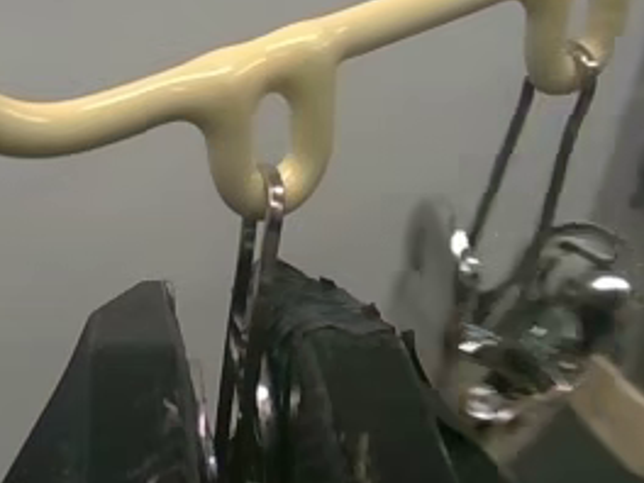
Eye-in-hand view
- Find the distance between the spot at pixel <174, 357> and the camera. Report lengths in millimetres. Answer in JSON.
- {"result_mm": 78}
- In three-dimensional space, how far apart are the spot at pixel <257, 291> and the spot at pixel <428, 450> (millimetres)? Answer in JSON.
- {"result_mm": 27}
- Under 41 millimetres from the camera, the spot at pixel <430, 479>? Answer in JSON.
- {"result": false}
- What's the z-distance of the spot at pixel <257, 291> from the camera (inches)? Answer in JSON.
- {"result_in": 4}
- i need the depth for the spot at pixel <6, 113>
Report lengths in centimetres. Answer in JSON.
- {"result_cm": 8}
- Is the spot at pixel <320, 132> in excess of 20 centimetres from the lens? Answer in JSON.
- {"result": false}
